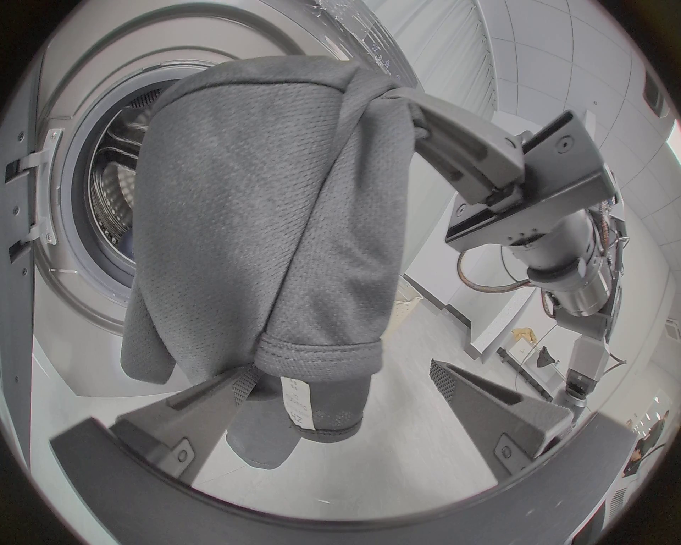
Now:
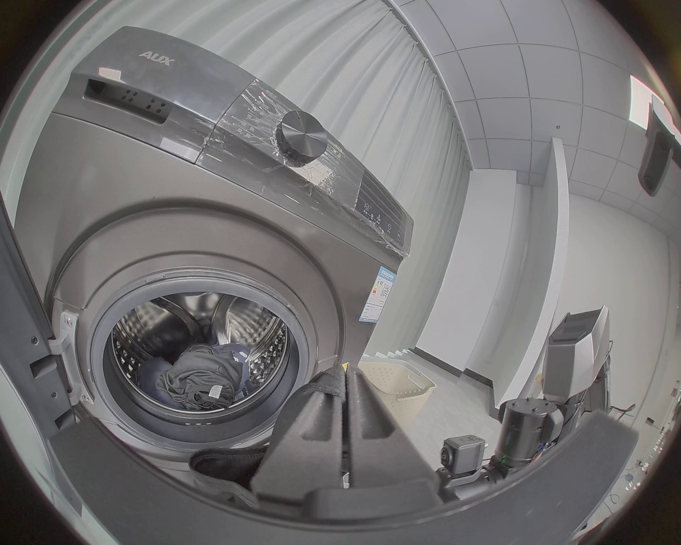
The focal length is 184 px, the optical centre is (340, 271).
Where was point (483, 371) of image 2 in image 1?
[464, 311]
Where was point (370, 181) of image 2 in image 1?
[383, 33]
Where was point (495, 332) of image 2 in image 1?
[484, 276]
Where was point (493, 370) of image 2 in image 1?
[474, 312]
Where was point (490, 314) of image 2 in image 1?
[482, 257]
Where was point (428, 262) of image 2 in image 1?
[433, 189]
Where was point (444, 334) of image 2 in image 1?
[435, 266]
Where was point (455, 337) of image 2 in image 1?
[444, 271]
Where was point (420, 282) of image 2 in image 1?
[420, 207]
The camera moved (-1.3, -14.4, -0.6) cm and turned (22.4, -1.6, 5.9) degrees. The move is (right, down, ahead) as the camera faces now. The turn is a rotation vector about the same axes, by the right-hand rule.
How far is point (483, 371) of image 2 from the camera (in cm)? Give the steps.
Same point in image 1: (464, 311)
Lens distortion: too large to triangulate
Depth ≈ 171.1 cm
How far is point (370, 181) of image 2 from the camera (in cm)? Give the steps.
Same point in image 1: (383, 33)
Lens distortion: too large to triangulate
Depth ≈ 26.9 cm
